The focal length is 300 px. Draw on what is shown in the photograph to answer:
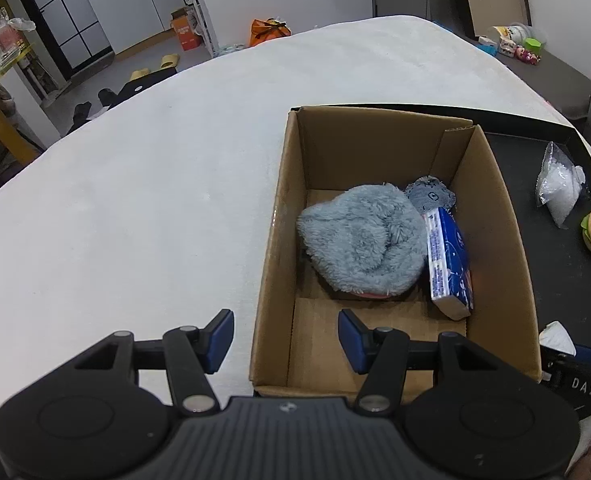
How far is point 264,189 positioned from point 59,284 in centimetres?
29.4

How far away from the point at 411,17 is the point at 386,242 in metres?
0.675

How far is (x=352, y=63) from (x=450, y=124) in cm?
31.7

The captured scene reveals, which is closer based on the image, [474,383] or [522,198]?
[474,383]

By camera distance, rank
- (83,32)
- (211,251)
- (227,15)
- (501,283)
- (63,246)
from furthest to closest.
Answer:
1. (83,32)
2. (227,15)
3. (63,246)
4. (211,251)
5. (501,283)

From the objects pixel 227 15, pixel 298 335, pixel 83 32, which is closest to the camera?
pixel 298 335

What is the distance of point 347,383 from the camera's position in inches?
7.76

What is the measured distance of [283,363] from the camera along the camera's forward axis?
180 mm

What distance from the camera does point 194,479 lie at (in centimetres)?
3.6

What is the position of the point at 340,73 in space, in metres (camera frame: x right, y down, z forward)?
(0.075, -0.267, 0.430)

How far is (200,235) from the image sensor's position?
302 mm

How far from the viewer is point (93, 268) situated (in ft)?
0.996

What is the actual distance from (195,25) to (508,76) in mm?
1927

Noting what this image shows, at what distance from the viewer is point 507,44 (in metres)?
0.491

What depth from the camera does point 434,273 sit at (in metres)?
0.185

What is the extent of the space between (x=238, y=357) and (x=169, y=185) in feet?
0.759

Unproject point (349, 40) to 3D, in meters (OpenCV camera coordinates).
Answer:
(0.110, -0.395, 0.496)

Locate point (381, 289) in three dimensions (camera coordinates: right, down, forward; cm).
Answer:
(5.5, 3.2, 18.8)

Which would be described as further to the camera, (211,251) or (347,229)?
(211,251)

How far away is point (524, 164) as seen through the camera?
284mm

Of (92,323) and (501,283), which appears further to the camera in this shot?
(92,323)

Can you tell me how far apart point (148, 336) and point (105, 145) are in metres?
0.376

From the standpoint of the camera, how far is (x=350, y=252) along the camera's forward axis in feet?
0.616
